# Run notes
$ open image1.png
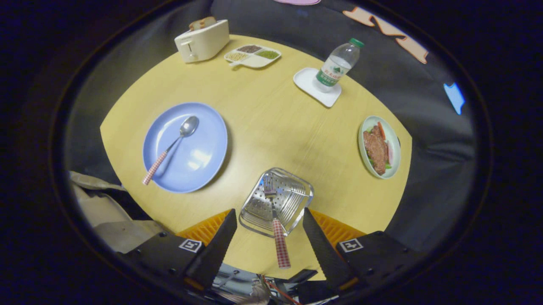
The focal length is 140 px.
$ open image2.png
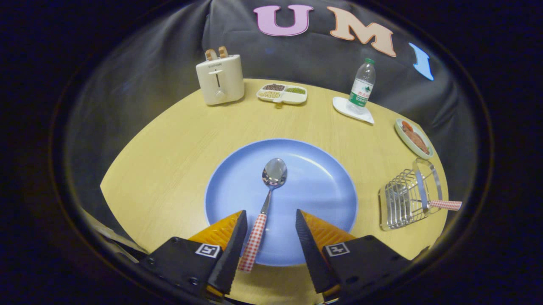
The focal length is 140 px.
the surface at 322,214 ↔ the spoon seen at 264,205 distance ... 0.084 meters
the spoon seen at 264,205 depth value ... 0.175 meters
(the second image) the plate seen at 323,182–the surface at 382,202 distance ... 0.127 meters
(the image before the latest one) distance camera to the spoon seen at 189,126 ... 0.260 meters
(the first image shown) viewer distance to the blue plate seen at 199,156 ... 0.260 meters
